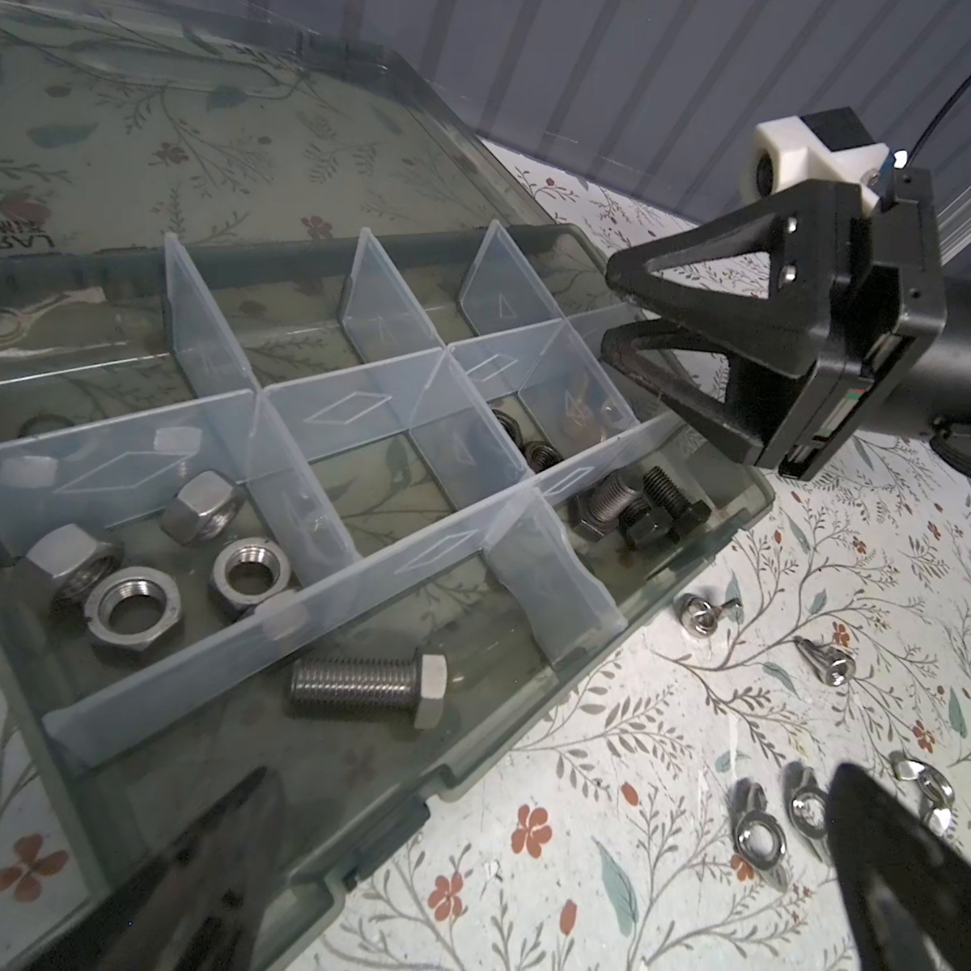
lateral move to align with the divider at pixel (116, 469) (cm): 12.8 left
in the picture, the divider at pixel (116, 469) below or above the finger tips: above
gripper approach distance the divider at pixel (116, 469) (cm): 8.2
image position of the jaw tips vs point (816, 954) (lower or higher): higher
